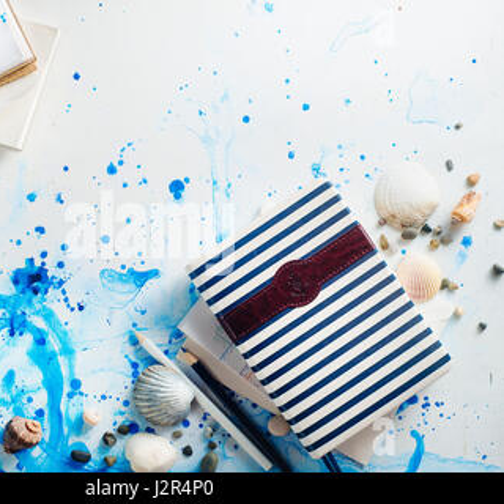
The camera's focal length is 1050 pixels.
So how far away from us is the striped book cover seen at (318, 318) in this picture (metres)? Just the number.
0.928
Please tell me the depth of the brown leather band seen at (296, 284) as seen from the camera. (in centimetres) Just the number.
92.3
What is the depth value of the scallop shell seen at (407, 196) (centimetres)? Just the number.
97.1
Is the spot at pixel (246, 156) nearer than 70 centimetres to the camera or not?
No.
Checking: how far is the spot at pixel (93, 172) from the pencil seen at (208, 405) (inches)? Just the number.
9.6
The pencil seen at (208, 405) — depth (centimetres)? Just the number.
96.6
